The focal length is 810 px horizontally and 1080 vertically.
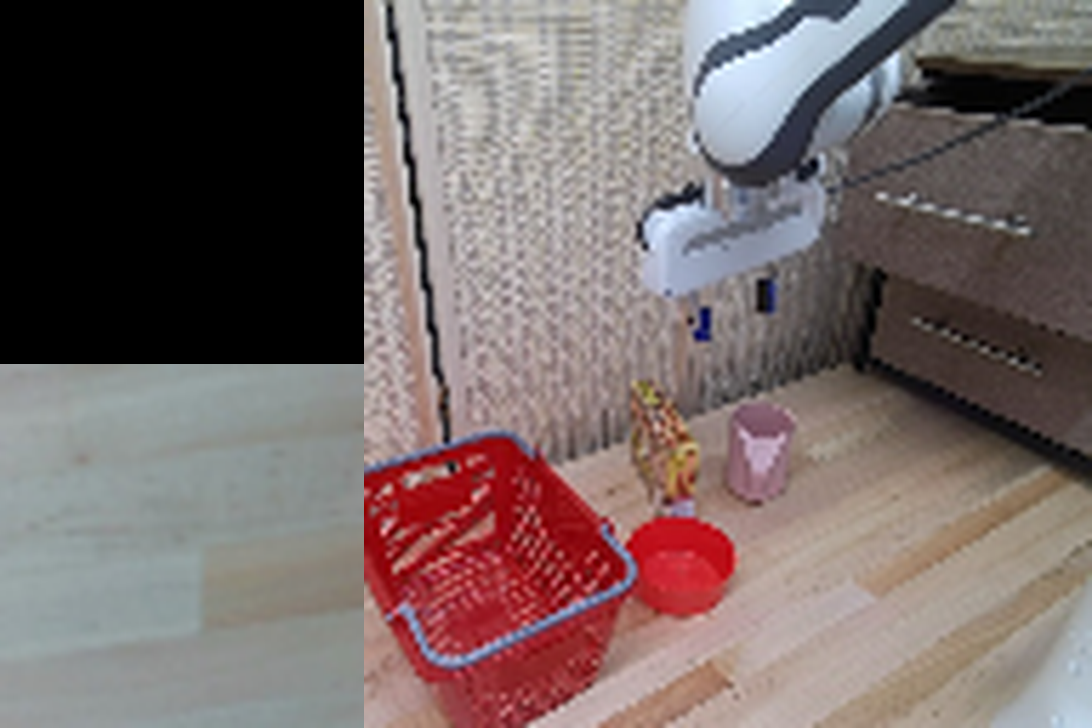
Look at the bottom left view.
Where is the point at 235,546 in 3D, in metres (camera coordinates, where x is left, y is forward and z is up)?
(-0.024, 0.368, 0.000)

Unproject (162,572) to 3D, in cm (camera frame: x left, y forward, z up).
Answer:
(0.9, 36.7, -0.9)

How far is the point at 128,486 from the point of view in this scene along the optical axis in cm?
34.8

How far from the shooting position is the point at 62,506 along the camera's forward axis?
347 mm

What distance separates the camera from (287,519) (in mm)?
367

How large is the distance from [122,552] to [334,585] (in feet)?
0.333

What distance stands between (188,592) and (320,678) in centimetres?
8.0

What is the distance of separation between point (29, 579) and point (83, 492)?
39mm

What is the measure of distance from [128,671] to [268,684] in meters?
0.070

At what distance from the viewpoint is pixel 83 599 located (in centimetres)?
36.6

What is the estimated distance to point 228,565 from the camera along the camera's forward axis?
1.219ft

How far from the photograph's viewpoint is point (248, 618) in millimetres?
385

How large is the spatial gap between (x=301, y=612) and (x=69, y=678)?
0.112 m

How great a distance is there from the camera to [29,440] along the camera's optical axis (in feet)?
1.092

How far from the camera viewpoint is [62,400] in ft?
1.078

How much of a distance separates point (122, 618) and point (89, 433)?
0.071 metres

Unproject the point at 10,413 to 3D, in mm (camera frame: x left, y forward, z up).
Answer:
(69, 327, 40)

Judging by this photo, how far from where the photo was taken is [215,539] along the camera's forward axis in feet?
1.199
